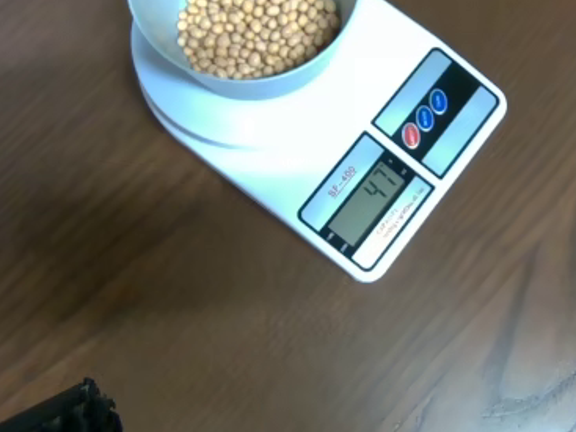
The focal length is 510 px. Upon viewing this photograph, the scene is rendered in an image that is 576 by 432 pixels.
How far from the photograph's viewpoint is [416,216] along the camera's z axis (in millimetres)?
301

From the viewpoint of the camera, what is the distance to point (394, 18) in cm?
32.5

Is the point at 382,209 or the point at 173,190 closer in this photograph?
the point at 382,209

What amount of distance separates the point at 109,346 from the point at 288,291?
0.362 feet

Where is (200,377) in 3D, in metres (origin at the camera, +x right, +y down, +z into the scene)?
(-0.051, 0.095, 0.306)

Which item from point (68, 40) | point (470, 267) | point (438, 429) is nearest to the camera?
point (438, 429)

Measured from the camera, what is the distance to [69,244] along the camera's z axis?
0.333 meters

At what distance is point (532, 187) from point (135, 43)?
25.8 cm

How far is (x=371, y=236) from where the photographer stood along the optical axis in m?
0.299

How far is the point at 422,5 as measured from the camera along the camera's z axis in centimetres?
35.1

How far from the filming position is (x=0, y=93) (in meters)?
0.362

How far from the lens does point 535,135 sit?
32.1 centimetres

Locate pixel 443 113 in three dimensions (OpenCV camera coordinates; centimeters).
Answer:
(9.7, -6.4, 31.1)

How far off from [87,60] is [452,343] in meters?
0.300

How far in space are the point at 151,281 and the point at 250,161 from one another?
9.5 cm

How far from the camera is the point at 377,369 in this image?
296 mm

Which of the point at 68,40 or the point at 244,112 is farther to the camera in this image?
the point at 68,40

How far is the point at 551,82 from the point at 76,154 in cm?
31.6

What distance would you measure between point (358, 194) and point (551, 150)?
135 millimetres

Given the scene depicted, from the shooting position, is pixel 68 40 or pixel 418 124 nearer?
pixel 418 124

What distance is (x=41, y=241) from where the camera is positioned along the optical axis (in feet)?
1.100

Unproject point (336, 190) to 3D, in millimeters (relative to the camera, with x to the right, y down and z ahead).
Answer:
(30, -15, 303)

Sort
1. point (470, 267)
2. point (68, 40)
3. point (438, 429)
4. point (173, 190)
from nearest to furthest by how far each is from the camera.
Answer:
point (438, 429) → point (470, 267) → point (173, 190) → point (68, 40)
